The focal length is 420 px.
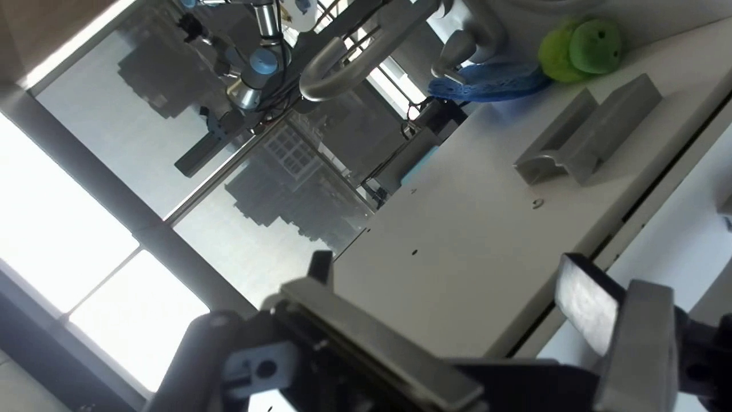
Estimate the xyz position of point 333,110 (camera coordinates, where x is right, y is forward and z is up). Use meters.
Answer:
(-0.265, 3.300, 0.769)

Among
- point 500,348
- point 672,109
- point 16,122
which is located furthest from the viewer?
point 16,122

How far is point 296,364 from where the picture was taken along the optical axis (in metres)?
0.110

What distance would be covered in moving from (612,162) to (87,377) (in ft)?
11.500

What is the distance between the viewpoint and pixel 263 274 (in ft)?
11.311

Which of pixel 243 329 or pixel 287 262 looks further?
pixel 287 262

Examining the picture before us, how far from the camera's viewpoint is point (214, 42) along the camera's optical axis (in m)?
2.041

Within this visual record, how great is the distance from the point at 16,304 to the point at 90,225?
0.642 metres

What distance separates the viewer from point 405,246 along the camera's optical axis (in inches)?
13.18

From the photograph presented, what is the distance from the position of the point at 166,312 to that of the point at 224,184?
3.493 feet

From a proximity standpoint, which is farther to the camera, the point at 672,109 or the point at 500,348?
the point at 672,109

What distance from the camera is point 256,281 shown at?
3436 mm

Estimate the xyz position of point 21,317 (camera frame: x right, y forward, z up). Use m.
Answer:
(-2.236, 2.717, -0.707)

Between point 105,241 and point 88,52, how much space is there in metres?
1.342

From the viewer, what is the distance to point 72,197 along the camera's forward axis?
2.937 metres

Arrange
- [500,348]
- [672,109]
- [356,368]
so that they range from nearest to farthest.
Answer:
1. [356,368]
2. [500,348]
3. [672,109]

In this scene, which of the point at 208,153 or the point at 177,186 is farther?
the point at 177,186

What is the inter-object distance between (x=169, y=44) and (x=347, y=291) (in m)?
3.340

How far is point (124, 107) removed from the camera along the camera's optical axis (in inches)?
119.58

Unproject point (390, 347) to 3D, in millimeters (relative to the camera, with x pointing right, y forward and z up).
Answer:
(5, 87, -29)

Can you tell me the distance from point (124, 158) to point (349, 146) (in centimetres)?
164.7

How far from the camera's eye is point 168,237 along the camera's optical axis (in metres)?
3.182

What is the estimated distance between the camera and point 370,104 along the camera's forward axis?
10.939ft
